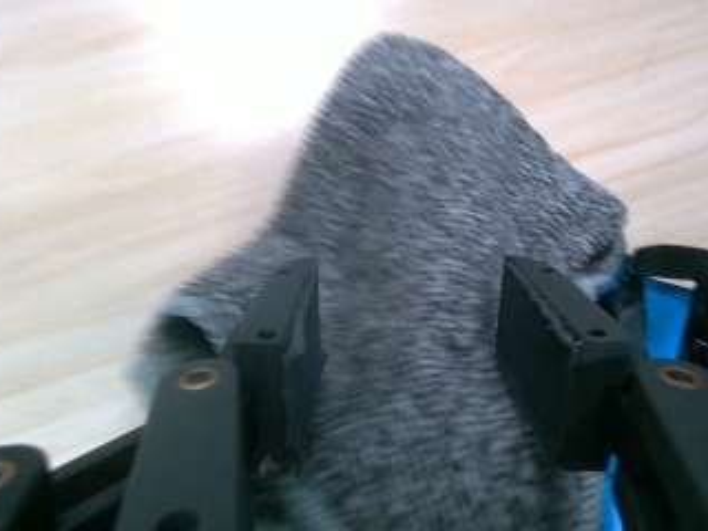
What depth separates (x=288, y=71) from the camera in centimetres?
18.7

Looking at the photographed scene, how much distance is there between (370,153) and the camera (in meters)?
0.107

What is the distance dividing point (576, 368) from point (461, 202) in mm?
48

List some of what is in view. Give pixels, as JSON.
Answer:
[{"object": "grey knitted sock", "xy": [428, 275]}]

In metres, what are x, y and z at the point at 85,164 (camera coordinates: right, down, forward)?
(-0.085, -0.032, 0.154)

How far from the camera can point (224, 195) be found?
6.10 inches

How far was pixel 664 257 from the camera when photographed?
0.129 meters

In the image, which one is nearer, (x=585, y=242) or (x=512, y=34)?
(x=585, y=242)

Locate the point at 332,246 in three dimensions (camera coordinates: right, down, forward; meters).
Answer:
(-0.004, -0.004, 0.102)

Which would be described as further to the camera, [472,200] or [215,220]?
[215,220]

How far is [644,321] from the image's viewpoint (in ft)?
0.378

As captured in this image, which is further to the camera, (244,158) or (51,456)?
(244,158)

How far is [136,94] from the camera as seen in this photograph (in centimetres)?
17.1

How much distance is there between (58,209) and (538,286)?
5.40 inches

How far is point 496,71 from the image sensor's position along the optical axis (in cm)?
20.6

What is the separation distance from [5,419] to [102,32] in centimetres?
14.4

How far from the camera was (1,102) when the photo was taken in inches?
6.34

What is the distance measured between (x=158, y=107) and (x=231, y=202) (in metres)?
0.049
